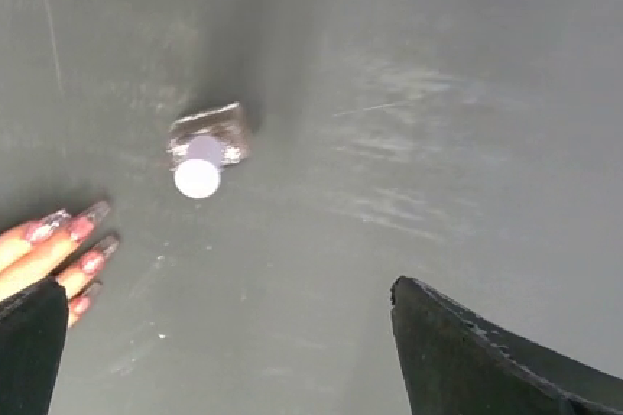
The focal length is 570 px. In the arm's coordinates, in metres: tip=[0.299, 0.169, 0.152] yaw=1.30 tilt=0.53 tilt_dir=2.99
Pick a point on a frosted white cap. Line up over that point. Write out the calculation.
Frosted white cap: pixel (197, 177)
Spot straight below the gripper: (252, 159)
Gap right in the image: about -0.018 m
Gap up in the image: about 0.009 m (as if seen from straight overhead; perspective puts the point's pixel below the landing spot)
Image right, in the arm's axes = (cos(yaw), sin(yaw)) = (cos(1.30), sin(1.30)) = (0.267, 0.964)
Image up, in the arm's axes = (-sin(yaw), cos(yaw)) = (-0.964, 0.267)
Move = gap right * image right + gap up * image up = -0.018 * (0.267, 0.964) + 0.009 * (-0.964, 0.267) = (-0.013, -0.015) m
Target = tip + move = (0.299, 0.169) + (-0.013, -0.015) = (0.286, 0.154) m
Length of the move = sqrt((-0.013)^2 + (-0.015)^2) = 0.01985 m
Lined up already (within 0.02 m)? 0.01985 < 0.02, so yes
